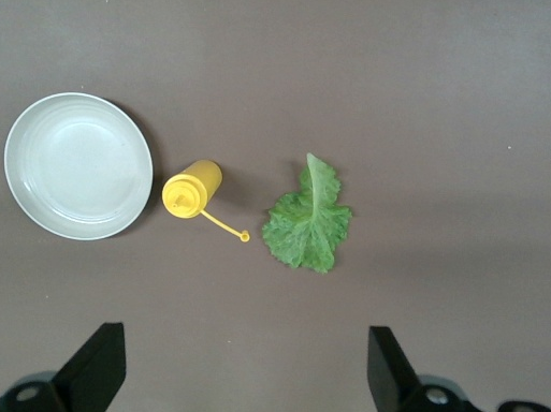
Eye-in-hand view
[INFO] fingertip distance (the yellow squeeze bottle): 27.9 cm
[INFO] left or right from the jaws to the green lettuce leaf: right
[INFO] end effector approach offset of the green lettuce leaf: 39.9 cm
